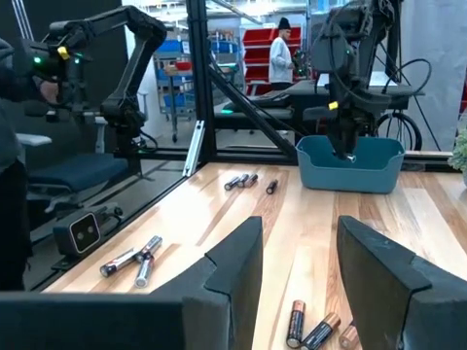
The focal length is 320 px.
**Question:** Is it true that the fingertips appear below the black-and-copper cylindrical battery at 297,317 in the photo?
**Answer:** No.

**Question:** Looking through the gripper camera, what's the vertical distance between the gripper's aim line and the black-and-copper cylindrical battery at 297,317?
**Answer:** 6.9 inches down.

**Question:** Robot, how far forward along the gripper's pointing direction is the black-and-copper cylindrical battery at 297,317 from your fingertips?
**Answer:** 5.5 inches.

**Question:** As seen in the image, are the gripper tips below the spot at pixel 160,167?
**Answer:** Yes.

